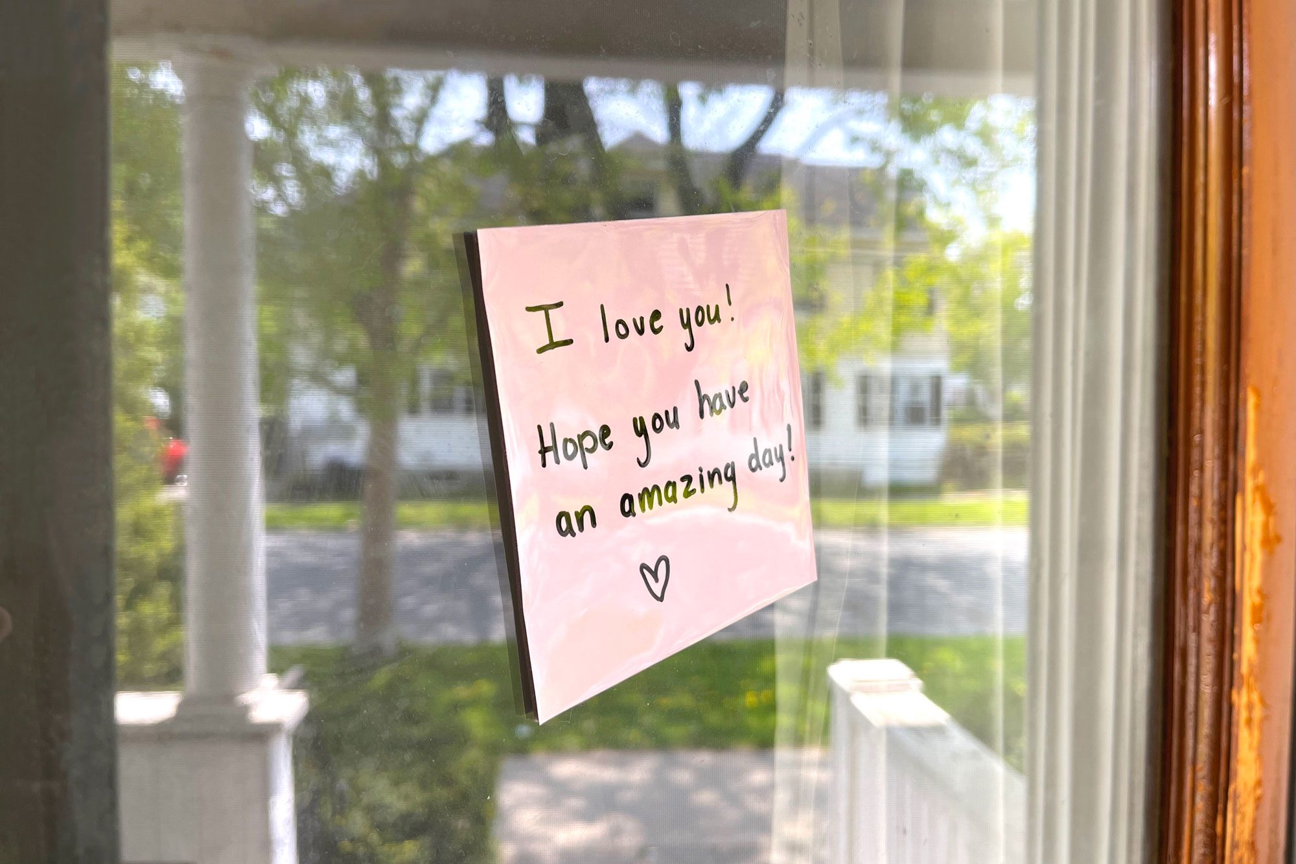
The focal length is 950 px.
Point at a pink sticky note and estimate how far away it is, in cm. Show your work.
Position in the image: (593, 463)
Opposite edges: (632, 673), (652, 222)
Size in pixels = √((652 - 632)² + (673 - 222)²) = 451 px
Physical size ≈ 7.6 cm
Depth = focal length · physical size / size in pixels = 950 · 7.6 / 451 = 16.0 cm
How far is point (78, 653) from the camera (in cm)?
14.3
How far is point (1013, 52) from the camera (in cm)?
17.1
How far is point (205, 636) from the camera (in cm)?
14.6
